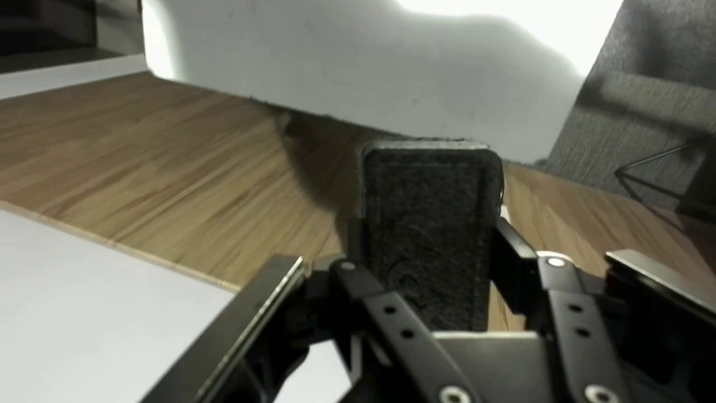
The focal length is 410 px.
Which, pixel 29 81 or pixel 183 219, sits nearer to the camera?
pixel 183 219

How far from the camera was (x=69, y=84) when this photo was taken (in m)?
0.979

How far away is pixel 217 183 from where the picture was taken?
72.4 cm

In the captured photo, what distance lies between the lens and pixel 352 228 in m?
0.154

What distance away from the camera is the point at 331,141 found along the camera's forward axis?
1023 mm

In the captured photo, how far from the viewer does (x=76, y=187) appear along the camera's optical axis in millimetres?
615

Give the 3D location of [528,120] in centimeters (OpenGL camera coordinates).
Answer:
(11.4, 5.5, -27.3)

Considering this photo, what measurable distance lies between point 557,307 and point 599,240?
85.8 centimetres

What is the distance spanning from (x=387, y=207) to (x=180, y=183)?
2.017 feet

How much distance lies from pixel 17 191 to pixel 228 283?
342 millimetres

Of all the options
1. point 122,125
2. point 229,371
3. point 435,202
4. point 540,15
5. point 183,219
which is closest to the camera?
point 229,371

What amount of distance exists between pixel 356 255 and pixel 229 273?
1.436 ft

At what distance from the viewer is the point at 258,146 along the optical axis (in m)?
0.899

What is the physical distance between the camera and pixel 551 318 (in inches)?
3.68

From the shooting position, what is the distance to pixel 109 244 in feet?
1.736

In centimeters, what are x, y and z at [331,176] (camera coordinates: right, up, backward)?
(-5.3, 5.3, -84.9)

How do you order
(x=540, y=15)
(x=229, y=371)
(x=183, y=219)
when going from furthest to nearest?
(x=183, y=219)
(x=540, y=15)
(x=229, y=371)

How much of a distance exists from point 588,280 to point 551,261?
1.3cm

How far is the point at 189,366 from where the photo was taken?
0.084 metres

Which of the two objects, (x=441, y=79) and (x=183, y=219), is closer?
(x=441, y=79)

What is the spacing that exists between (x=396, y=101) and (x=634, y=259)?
194mm

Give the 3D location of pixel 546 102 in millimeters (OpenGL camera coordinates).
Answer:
(123, 65, -266)
